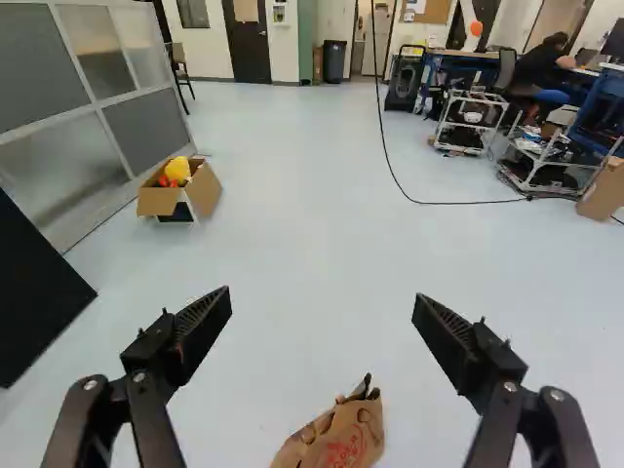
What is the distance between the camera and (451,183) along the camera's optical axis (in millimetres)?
2102

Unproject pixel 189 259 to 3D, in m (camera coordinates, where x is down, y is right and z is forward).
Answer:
(0.095, -0.743, 1.328)

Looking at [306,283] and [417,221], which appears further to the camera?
[417,221]

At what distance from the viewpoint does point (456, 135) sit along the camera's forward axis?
2634 millimetres

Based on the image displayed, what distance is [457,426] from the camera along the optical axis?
0.784 m

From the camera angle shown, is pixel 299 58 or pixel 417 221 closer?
pixel 417 221

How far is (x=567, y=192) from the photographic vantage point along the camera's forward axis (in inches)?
76.82

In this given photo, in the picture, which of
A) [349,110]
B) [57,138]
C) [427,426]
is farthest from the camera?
[349,110]

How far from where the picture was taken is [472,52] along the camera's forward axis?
3.245m

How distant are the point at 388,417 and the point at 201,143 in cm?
298.4

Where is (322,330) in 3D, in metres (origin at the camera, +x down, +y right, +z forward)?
(0.384, 0.006, 1.035)

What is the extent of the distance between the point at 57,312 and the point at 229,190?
1.240m

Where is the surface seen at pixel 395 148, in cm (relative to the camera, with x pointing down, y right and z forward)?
(-109.2, 86.3, 270.7)

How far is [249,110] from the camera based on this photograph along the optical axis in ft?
12.498

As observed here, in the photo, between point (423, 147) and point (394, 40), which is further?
point (394, 40)

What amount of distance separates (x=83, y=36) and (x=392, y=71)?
4.211 meters

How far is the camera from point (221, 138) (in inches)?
109.73

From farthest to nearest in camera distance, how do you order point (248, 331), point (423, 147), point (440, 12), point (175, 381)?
point (440, 12) → point (423, 147) → point (248, 331) → point (175, 381)

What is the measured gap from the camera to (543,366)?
93.4cm

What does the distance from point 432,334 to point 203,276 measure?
1.294 m

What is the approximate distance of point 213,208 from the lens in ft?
5.510

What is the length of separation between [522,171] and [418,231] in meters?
1.371

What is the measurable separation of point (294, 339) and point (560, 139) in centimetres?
275.7
